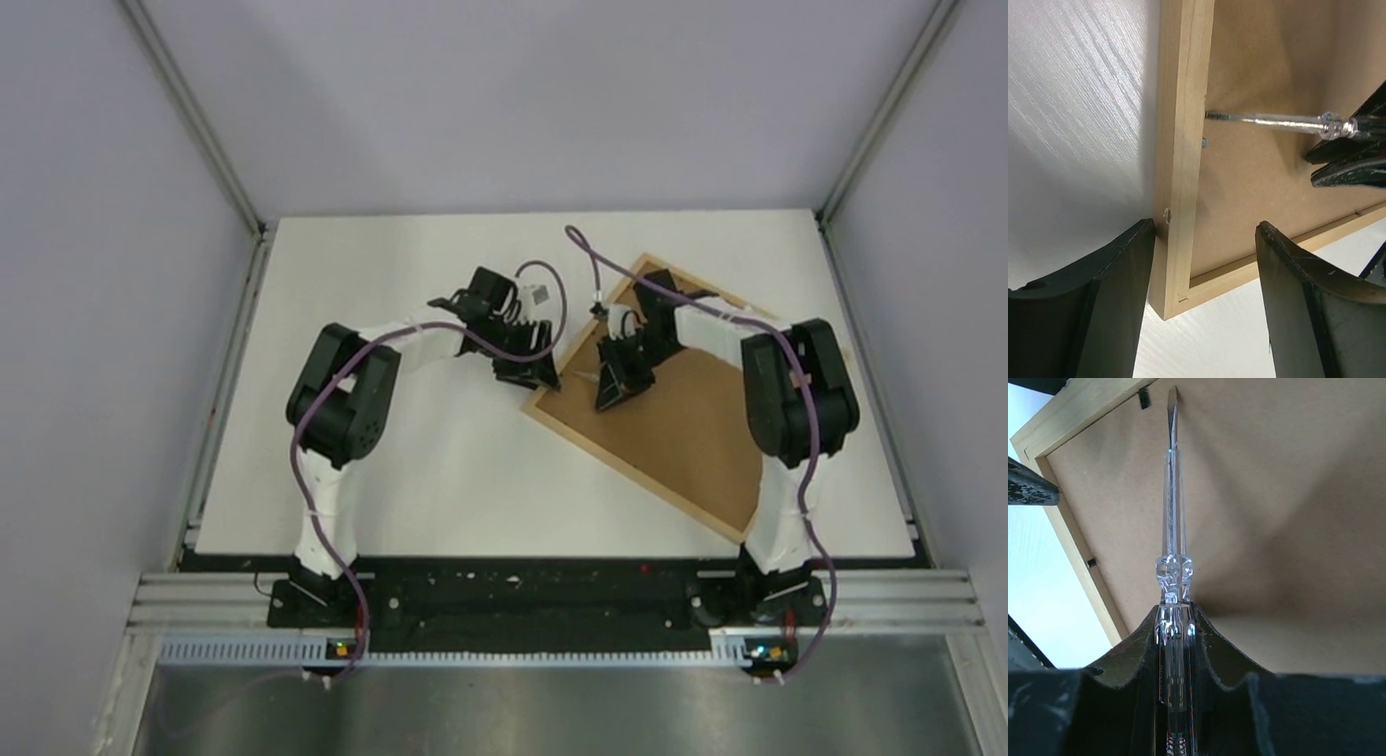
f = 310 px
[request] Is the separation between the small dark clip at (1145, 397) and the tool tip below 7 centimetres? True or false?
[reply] false
